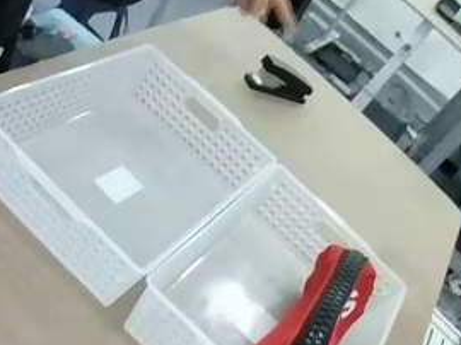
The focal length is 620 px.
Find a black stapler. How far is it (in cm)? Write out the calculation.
Location: (279, 79)
Edge pixels: (259, 71), (307, 98)
Apparent size = √((307 − 259)² + (98 − 71)²) = 55 px
True size ≈ 9.2 cm
Depth = focal length × true size ÷ apparent size = 620 × 9.2 ÷ 55 = 103.7 cm
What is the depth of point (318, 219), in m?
0.709
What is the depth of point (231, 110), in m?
0.880
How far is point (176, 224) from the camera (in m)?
0.666
